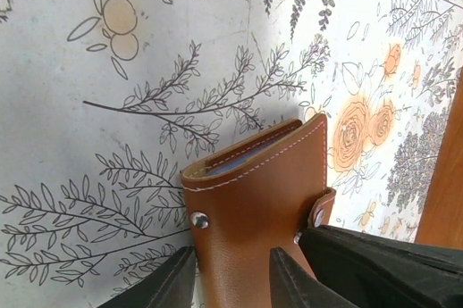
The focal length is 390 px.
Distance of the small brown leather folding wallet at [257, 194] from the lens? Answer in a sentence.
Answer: The camera is 14.5 cm from the small brown leather folding wallet at [257, 194].
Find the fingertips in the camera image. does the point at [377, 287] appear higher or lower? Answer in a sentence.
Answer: The point at [377, 287] is lower in the camera image.
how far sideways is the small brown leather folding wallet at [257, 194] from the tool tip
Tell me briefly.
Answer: Around 1.0 cm right.
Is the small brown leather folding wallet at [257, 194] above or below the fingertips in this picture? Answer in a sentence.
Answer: The small brown leather folding wallet at [257, 194] appears above the fingertips in the picture.
